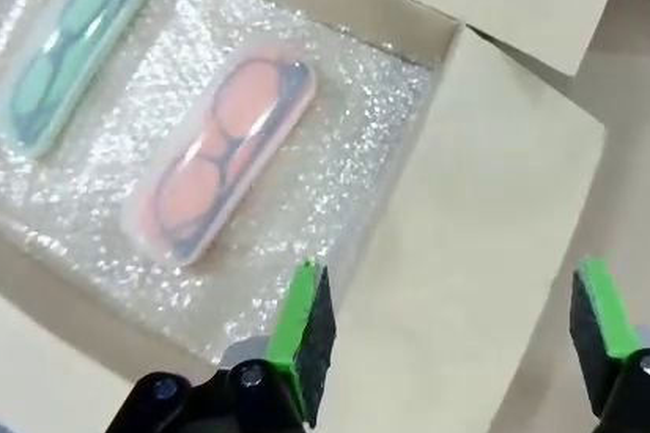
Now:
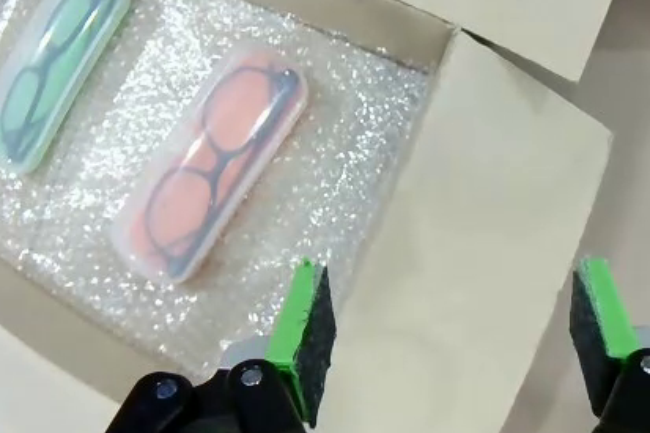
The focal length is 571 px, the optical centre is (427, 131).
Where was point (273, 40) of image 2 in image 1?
[283, 34]
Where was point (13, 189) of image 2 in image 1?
[22, 172]
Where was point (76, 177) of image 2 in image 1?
[85, 161]
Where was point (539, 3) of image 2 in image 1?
[539, 3]
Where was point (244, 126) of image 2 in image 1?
[253, 116]
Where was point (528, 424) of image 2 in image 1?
[521, 410]
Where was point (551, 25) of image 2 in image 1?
[551, 24]
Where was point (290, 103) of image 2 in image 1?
[298, 94]
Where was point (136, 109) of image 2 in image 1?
[147, 97]
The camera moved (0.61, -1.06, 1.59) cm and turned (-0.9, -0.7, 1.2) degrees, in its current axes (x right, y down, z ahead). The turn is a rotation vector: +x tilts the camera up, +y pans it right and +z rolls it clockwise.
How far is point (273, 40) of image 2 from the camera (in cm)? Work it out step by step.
Match in image 1: (283, 34)
Lens distortion: small
Without the rotation = (283, 34) rotated by (0.9, 0.7, -1.2) degrees = (288, 28)
Shift in x = 288 - 273 = 15 px
Pixels from centre = 288 - 427 = -139 px
Depth = (focal length * move right - pixels from centre * move ahead) / shift = (571 * 0.61 - (-139) * 1.59) / 15 = (348.31 - (-221.01)) / 15 = 569.32 / 15 = 38.0 cm
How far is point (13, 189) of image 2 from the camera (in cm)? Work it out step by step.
Match in image 1: (22, 172)
Lens distortion: too large to triangulate
Depth: about 33.9 cm
